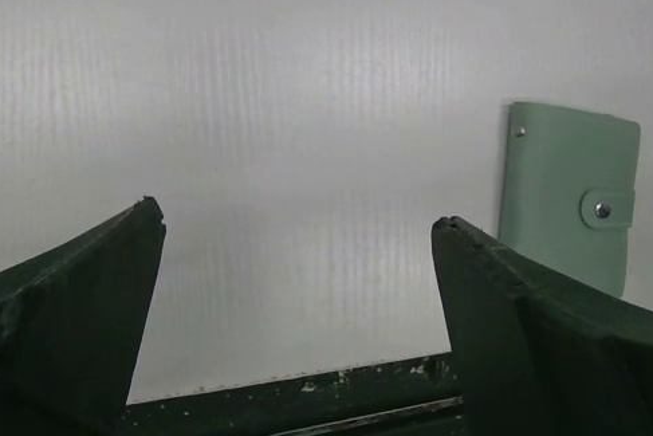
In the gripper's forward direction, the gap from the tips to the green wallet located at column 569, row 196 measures 8.6 centimeters.
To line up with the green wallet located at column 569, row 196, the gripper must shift right.
